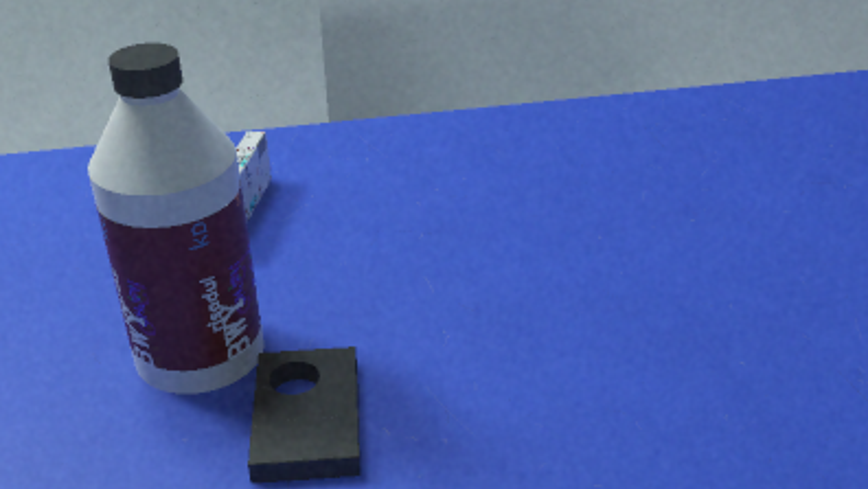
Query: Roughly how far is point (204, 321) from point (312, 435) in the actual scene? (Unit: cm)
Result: 8
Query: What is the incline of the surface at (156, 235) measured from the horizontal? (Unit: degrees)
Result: 90
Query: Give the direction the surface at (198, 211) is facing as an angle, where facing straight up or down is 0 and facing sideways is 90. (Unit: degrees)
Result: 90
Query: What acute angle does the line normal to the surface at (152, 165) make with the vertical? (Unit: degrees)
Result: 58
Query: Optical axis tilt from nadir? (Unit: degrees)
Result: 57
